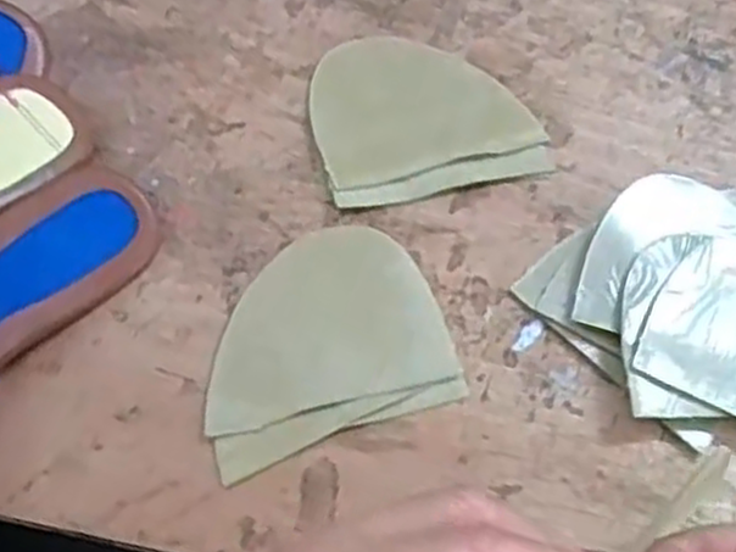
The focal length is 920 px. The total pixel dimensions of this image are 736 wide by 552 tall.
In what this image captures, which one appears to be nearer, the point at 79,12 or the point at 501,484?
the point at 501,484

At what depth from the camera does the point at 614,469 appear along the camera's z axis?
0.365 meters

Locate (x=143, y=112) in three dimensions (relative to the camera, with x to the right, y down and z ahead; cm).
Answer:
(-10.6, -7.7, 45.2)

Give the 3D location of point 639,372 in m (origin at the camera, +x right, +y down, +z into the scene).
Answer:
(0.109, 0.039, 0.365)

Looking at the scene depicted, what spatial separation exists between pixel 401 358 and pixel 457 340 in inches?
1.06

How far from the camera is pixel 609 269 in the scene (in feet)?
1.288

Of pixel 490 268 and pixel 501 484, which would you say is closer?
pixel 501 484

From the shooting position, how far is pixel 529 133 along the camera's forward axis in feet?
1.448

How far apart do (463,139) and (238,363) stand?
0.501 ft

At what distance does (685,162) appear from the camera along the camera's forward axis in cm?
43.8

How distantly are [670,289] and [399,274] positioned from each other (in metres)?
0.116

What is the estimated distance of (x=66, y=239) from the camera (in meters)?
0.398

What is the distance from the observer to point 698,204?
1.344 feet

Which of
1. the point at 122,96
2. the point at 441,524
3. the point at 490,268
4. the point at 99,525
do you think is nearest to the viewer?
the point at 441,524

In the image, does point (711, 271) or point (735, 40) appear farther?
point (735, 40)

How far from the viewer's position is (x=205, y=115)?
452mm

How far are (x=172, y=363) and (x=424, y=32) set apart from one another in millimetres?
214

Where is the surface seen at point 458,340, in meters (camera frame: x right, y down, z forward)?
(0.039, 0.028, 0.392)

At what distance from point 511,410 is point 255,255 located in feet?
0.432

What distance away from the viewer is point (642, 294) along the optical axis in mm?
384

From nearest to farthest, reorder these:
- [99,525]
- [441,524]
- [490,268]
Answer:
1. [441,524]
2. [99,525]
3. [490,268]

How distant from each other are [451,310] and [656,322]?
0.283 ft

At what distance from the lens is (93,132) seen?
440 mm
